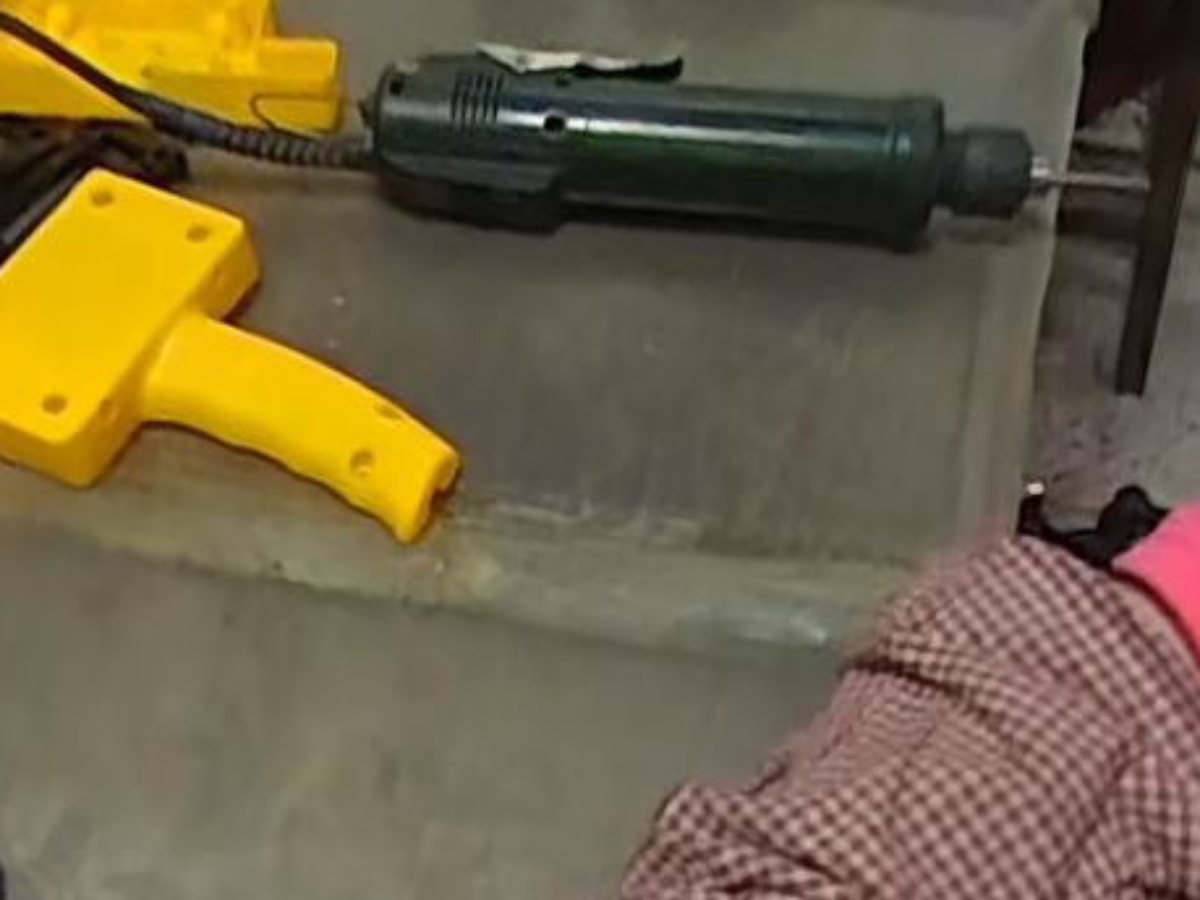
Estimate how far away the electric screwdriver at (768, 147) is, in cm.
49.0
